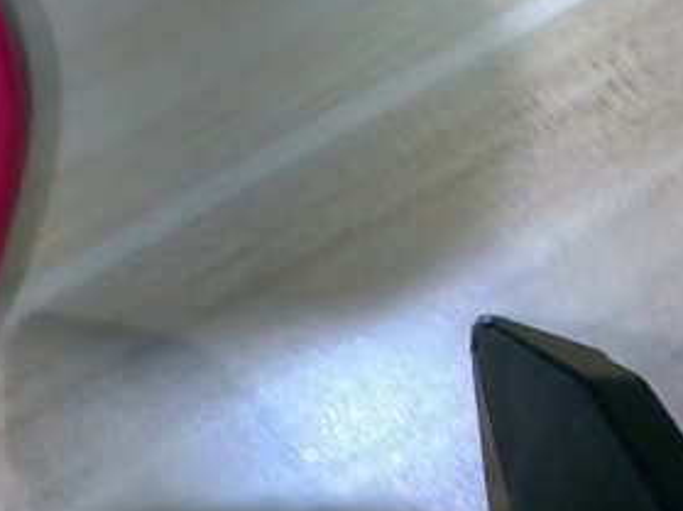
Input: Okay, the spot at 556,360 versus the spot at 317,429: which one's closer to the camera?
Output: The spot at 556,360
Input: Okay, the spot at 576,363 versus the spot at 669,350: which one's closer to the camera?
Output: The spot at 576,363
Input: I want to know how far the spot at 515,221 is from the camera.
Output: 0.150 metres
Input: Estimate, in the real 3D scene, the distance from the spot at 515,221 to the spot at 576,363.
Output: 0.040 metres
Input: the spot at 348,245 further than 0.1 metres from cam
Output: Yes
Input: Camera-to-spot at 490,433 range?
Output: 0.141 metres
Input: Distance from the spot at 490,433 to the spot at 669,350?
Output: 0.028 metres
